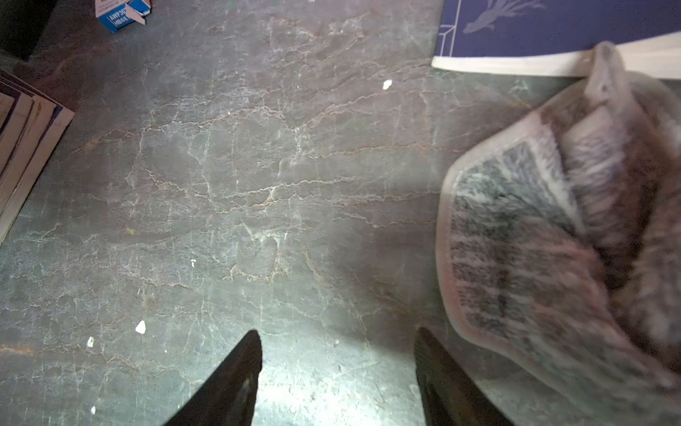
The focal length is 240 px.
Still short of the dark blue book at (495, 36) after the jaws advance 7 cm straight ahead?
Yep
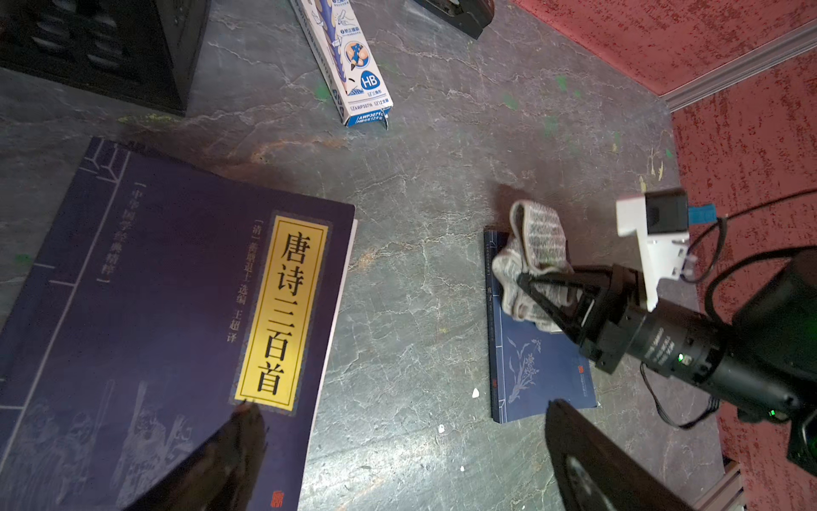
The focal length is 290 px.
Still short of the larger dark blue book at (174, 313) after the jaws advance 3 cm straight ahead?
Yep
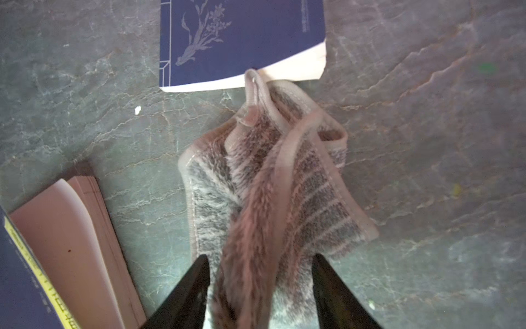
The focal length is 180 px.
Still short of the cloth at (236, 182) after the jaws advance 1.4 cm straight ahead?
Yep
